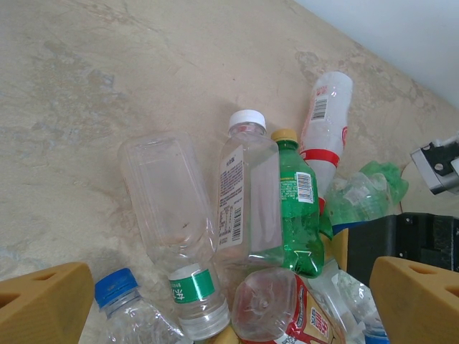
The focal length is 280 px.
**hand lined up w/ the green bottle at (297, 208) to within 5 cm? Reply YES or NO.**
NO

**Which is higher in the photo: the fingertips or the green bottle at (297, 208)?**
the green bottle at (297, 208)

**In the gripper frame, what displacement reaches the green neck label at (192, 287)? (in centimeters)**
2.8 cm to the left, 10.2 cm down and 8.3 cm forward

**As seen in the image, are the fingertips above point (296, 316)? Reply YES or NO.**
YES

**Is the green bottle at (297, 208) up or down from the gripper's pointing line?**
down

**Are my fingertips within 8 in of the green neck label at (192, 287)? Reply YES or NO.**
YES

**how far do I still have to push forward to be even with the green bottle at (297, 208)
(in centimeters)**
about 15.5 cm

